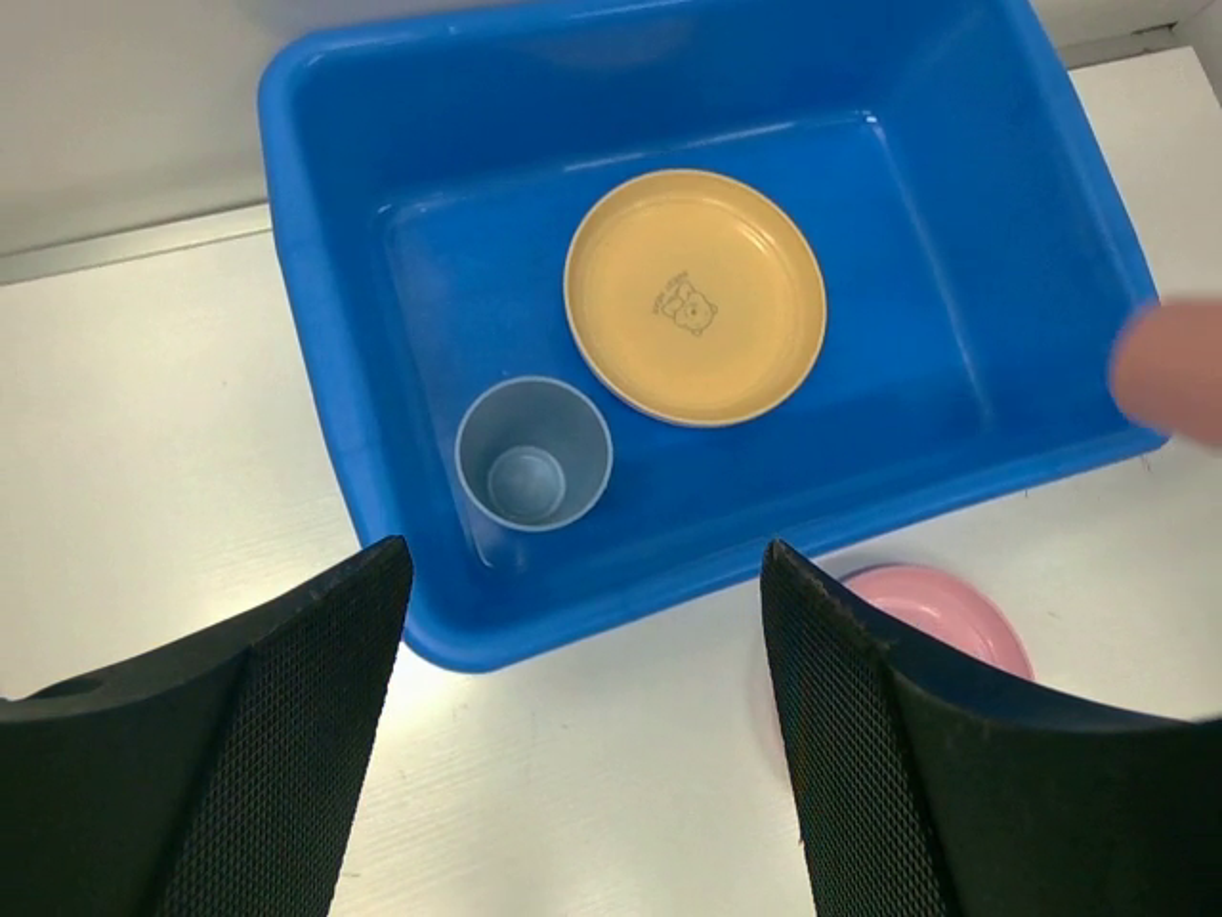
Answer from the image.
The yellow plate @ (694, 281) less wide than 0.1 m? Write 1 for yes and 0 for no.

0

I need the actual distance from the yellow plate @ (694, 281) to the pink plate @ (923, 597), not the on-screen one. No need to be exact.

I get 30 cm.

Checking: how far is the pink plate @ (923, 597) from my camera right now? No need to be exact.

56 cm or so.

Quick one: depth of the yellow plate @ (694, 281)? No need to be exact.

The camera is 57 cm from the yellow plate @ (694, 281).

